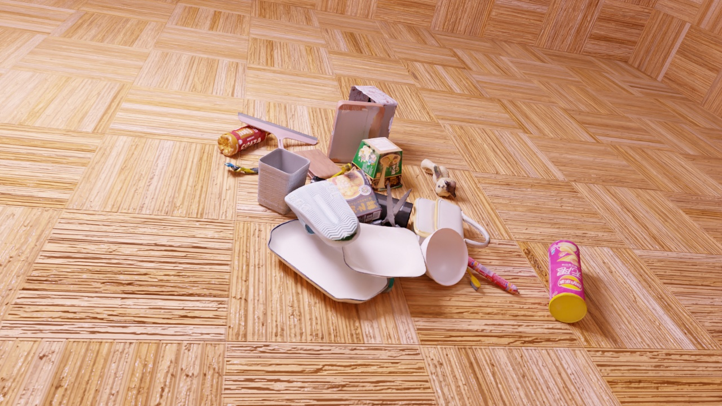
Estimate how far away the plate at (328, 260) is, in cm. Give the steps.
Edges: (271, 230), (374, 296)
Physical size across the line of sight ≈ 24.4 cm
Size in the image = √((374 - 271)² + (296 - 230)²) = 122 px
Focal length ≈ 520 px
Depth = focal length × physical size / size in the image = 520 × 24.4 / 122 = 104.0 cm
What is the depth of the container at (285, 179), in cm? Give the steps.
Edges: (283, 148), (283, 214)
Physical size across the line of sight ≈ 14.9 cm
Size in the image = 214 - 148 = 66 px
Depth = focal length × physical size / size in the image = 520 × 14.9 / 66 = 117.4 cm
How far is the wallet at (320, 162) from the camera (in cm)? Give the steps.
Edges: (297, 150), (330, 177)
Physical size across the line of sight ≈ 10.8 cm
Size in the image = √((330 - 297)² + (177 - 150)²) = 43 px
Depth = focal length × physical size / size in the image = 520 × 10.8 / 43 = 130.6 cm
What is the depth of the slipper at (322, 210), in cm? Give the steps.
Edges: (304, 185), (346, 245)
Physical size across the line of sight ≈ 14.7 cm
Size in the image = √((346 - 304)² + (245 - 185)²) = 73 px
Depth = focal length × physical size / size in the image = 520 × 14.7 / 73 = 104.7 cm
